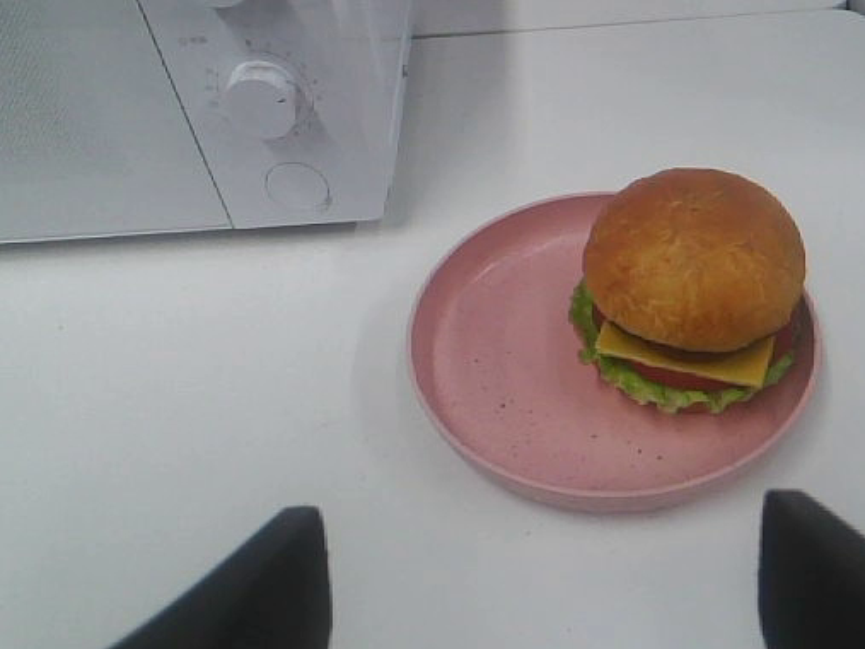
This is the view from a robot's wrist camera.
open gripper how much for the burger (inches)? Digits only.
4.5
depth check: the burger vs the round pink speckled plate, which is farther
round pink speckled plate
